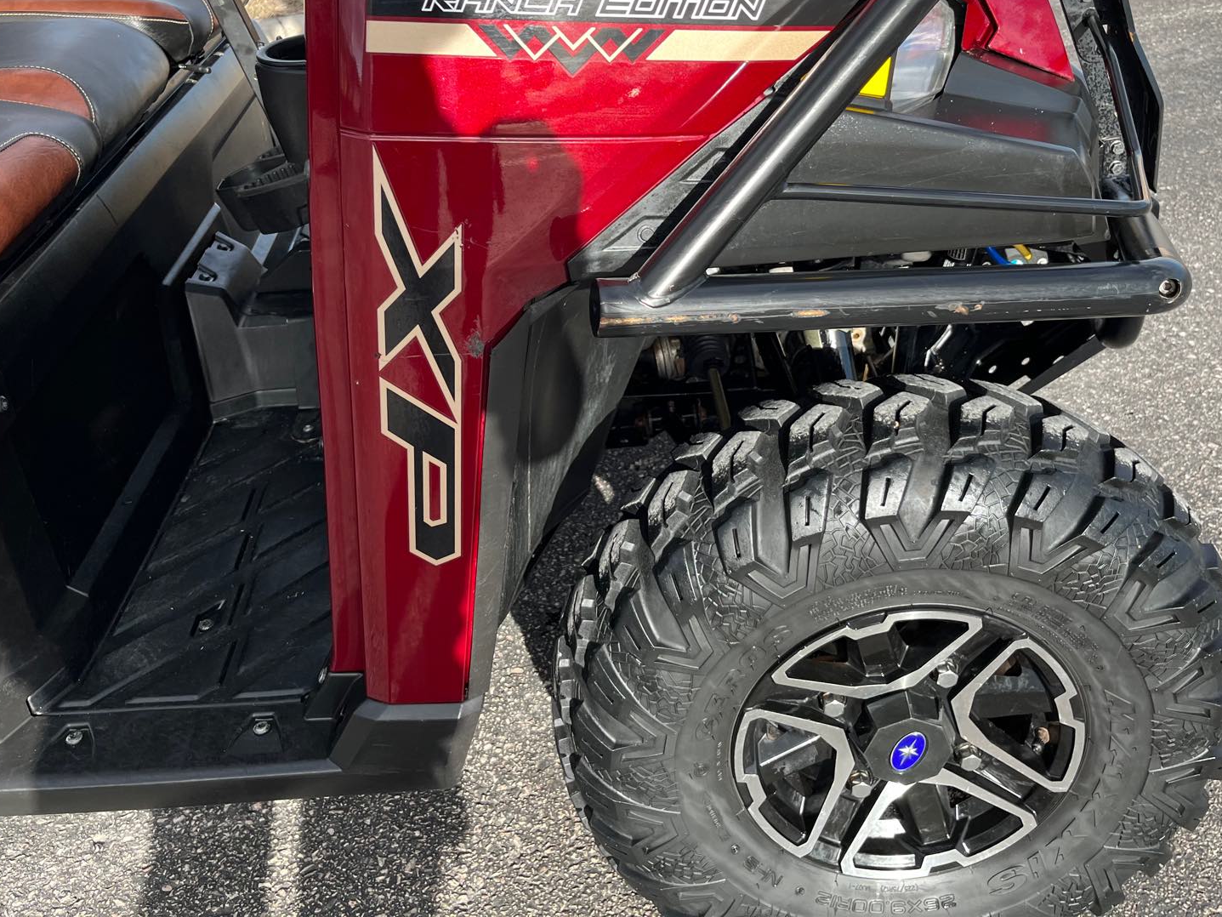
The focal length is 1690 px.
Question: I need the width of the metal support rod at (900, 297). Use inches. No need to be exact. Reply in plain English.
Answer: The real-world width of the metal support rod at (900, 297) is close to 2 in.

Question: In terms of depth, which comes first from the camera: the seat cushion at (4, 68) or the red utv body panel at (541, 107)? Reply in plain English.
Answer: Looking at the seat cushion at (4, 68) and the red utv body panel at (541, 107), what sits nearer the lens is the red utv body panel.

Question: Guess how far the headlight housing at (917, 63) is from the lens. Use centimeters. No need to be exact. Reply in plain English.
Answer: In camera coordinates, the headlight housing at (917, 63) has a depth of 162 cm.

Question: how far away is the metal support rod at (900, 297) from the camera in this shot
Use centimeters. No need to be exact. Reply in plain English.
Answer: In camera coordinates, the metal support rod at (900, 297) has a depth of 152 cm.

